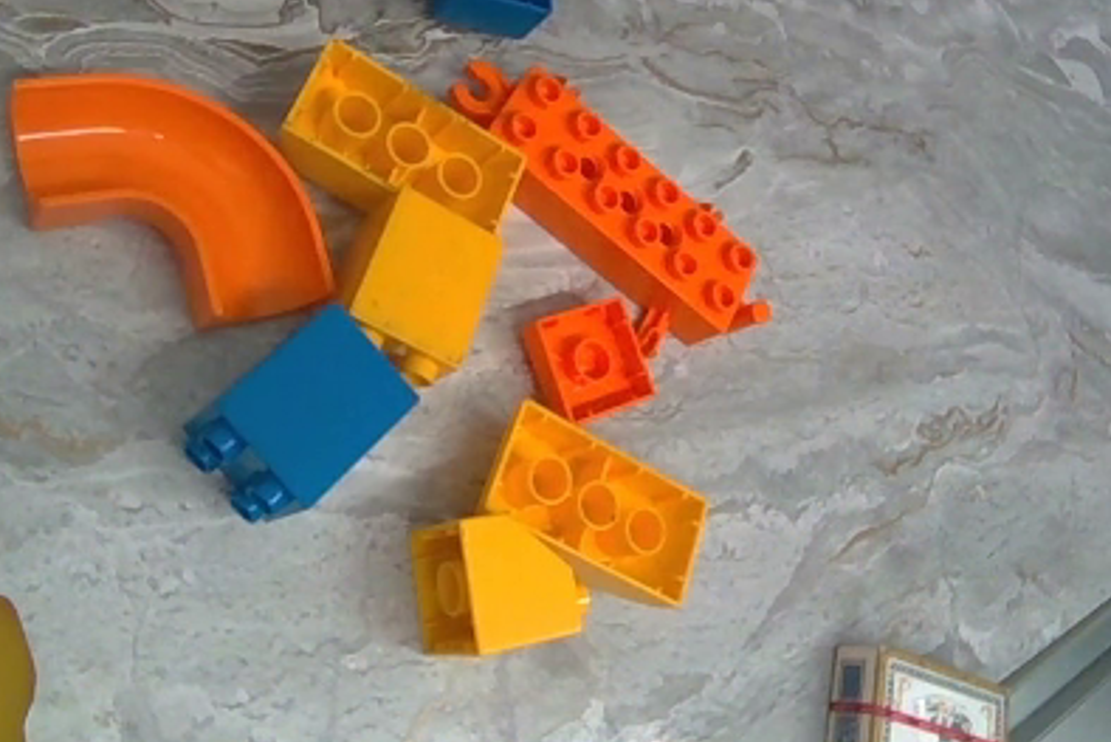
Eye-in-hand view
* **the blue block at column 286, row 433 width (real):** 3.1 centimetres
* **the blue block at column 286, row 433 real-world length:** 4.5 centimetres
